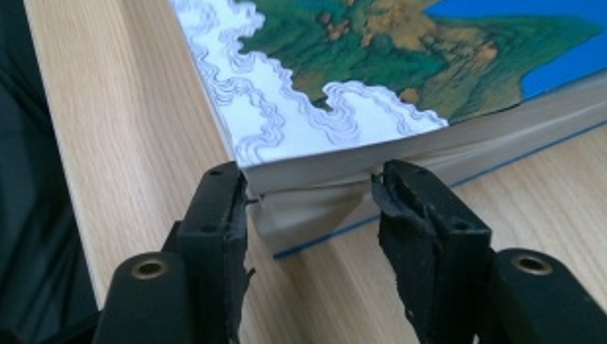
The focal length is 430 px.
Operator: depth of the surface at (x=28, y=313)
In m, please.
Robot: around 0.208 metres
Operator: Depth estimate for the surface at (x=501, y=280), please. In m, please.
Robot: around 0.065 metres
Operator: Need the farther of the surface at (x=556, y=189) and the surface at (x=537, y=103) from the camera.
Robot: the surface at (x=556, y=189)
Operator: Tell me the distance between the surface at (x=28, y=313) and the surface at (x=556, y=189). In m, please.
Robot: around 0.238 metres
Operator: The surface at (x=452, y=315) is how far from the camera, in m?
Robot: around 0.073 metres
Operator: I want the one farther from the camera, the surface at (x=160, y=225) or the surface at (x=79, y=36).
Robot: the surface at (x=79, y=36)
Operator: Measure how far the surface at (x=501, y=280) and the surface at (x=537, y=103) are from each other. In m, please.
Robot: around 0.043 metres
